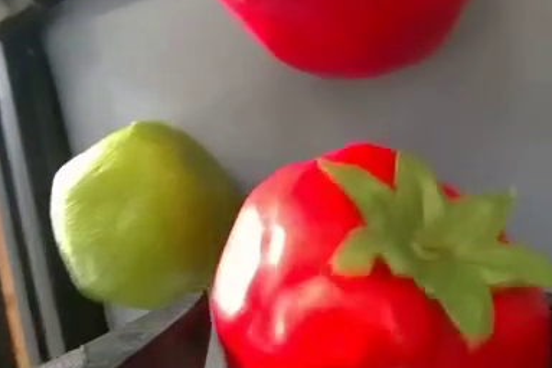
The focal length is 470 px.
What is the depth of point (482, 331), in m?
0.07
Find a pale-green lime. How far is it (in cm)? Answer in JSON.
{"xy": [141, 211], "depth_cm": 11.6}
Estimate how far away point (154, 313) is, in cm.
9.1
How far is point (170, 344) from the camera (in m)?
0.09
